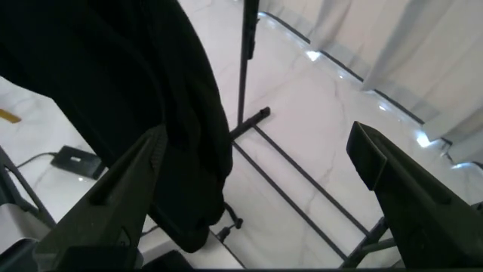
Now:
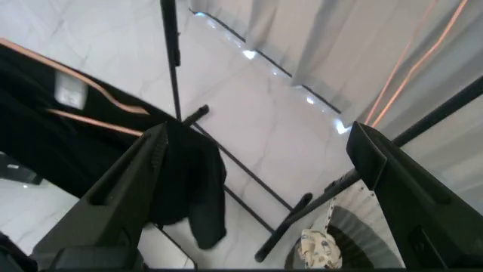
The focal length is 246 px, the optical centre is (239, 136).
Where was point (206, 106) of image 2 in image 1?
[267, 109]
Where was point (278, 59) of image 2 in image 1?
[347, 60]
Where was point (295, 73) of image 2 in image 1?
[368, 76]
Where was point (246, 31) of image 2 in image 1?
[311, 30]
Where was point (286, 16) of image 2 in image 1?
[362, 11]
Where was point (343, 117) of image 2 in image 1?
[428, 129]
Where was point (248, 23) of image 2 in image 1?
[315, 22]
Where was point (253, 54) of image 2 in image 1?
[318, 55]
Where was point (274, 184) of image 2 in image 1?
[345, 201]
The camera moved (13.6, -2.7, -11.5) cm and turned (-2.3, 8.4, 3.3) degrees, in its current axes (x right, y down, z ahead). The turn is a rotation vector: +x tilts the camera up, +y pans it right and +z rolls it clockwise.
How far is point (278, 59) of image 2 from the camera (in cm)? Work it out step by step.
In image 1: (347, 60)
Lens distortion: small
With the camera's turn undone = (347, 60) rotated by (2.3, -8.4, -3.3) degrees = (303, 48)
Disparity in x = 303 - 278 = 25 px
Pixels from centre = 303 - 239 = 64 px
Depth = (focal length * move right - pixels from centre * move ahead) / disparity = (246 * 13.6 - 64 * (-11.5)) / 25 = (3345.6 - (-736)) / 25 = 4081.6 / 25 = 163.3 cm
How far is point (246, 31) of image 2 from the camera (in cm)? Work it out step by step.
In image 1: (311, 30)
Lens distortion: small
With the camera's turn undone = (311, 30) rotated by (2.3, -8.4, -3.3) degrees = (268, 19)
Disparity in x = 268 - 246 = 22 px
Pixels from centre = 268 - 239 = 29 px
Depth = (focal length * move right - pixels from centre * move ahead) / disparity = (246 * 13.6 - 29 * (-11.5)) / 22 = (3345.6 - (-333.5)) / 22 = 3679.1 / 22 = 167.2 cm
